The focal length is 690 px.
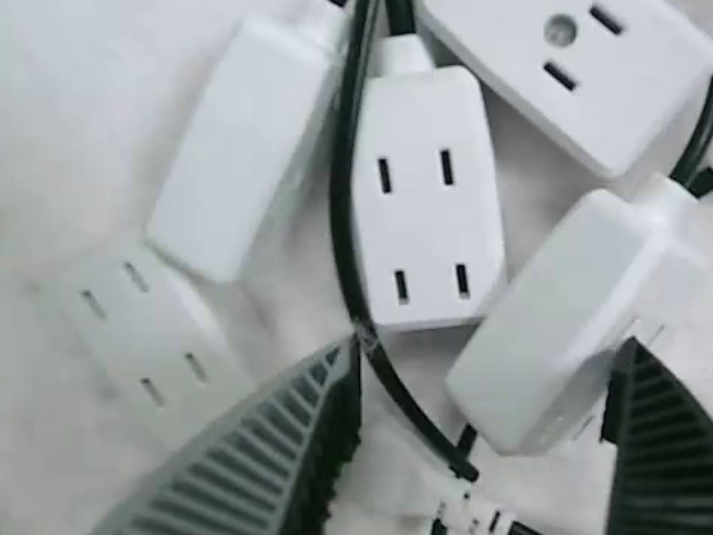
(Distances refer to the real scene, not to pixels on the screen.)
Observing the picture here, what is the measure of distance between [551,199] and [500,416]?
1.79 inches

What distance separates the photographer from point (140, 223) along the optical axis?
148 millimetres

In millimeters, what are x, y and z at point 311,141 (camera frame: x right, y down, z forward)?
(-9, -24, 132)

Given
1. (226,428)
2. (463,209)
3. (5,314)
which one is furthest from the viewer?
(5,314)

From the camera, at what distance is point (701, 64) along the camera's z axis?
116 mm

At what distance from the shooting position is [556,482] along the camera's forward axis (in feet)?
0.492

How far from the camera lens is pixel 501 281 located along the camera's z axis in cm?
13.4

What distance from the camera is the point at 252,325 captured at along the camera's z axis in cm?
14.8

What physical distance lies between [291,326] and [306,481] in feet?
0.180

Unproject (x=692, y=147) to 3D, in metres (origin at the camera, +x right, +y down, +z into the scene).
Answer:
(0.064, -0.023, 0.128)

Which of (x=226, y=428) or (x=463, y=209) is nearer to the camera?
(x=226, y=428)

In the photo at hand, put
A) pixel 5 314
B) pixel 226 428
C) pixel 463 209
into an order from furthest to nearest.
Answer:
pixel 5 314, pixel 463 209, pixel 226 428

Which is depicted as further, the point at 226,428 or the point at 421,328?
the point at 421,328

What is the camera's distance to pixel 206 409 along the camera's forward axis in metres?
0.150

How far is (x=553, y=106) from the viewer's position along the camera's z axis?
0.397 feet

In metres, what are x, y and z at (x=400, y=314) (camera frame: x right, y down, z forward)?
(0.009, 0.009, 0.139)

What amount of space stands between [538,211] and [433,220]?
27mm

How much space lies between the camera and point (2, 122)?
145mm

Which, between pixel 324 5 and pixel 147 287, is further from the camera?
pixel 147 287

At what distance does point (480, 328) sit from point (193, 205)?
6.0 cm

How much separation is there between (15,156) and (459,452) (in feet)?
0.368

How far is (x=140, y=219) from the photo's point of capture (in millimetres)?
148

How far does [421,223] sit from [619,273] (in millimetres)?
37
